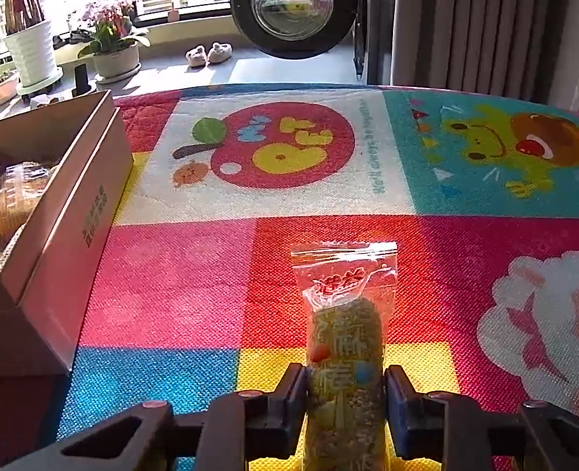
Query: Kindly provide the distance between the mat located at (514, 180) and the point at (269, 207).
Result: It's about 17.5 centimetres.
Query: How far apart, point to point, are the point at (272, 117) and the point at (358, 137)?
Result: I get 8.0 centimetres.
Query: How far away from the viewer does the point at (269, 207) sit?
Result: Around 27.7 centimetres.
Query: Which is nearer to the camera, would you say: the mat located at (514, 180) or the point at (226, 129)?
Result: That would be the mat located at (514, 180).
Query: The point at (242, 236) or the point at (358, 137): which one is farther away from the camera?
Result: the point at (358, 137)
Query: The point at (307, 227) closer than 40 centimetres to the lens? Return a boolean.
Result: True
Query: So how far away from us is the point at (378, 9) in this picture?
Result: 105.1 centimetres from the camera.
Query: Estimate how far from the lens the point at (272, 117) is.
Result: The point at (272, 117) sits about 36.9 centimetres away.
